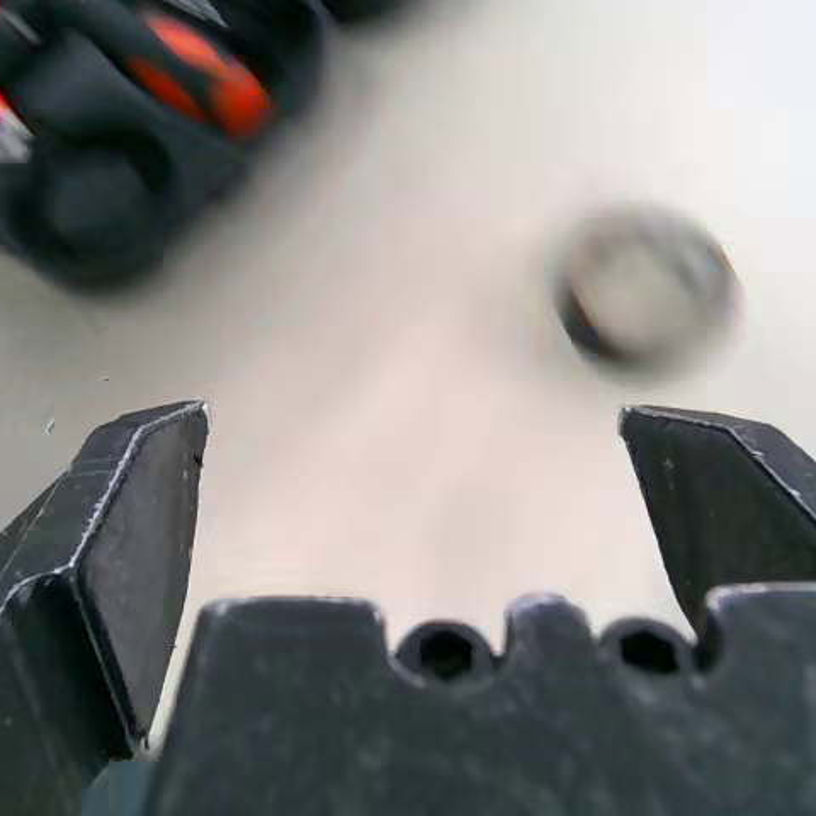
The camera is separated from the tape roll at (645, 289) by 22.3 cm.
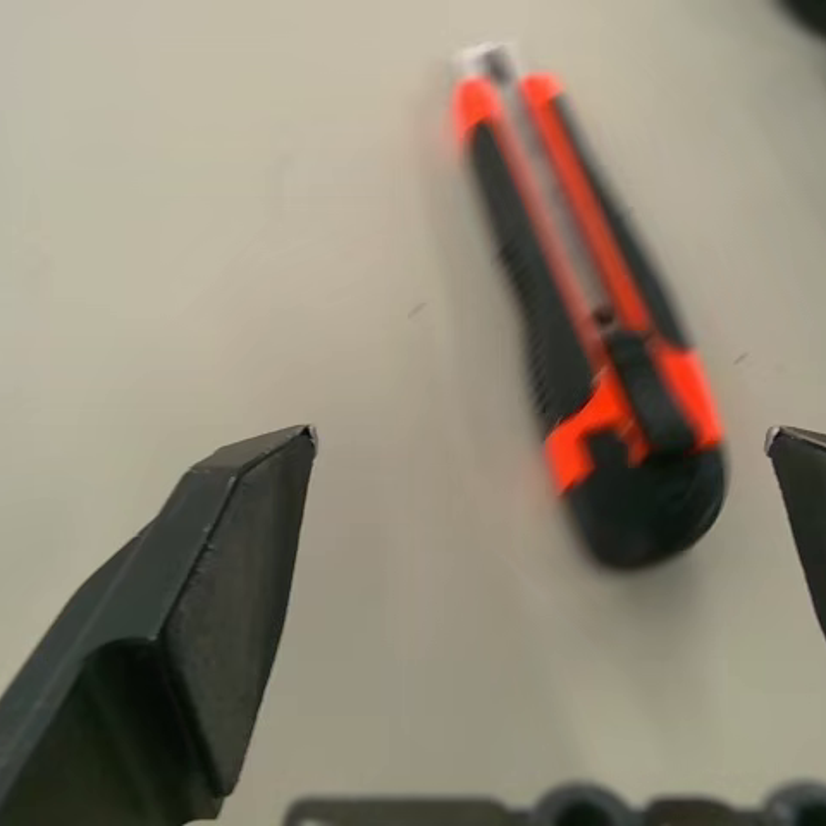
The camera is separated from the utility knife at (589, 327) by 15.1 cm.
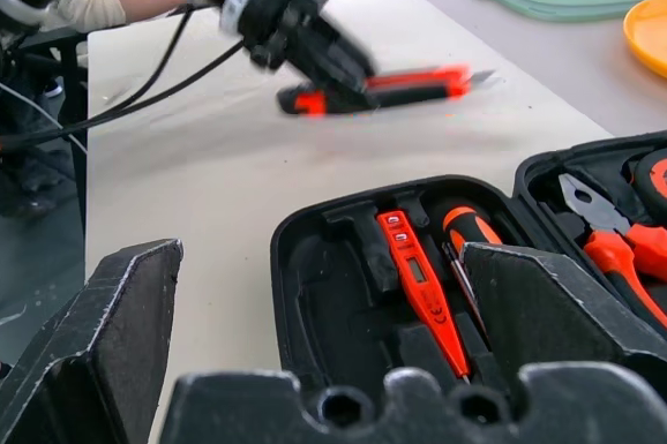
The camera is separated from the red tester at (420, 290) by 23.1 cm.
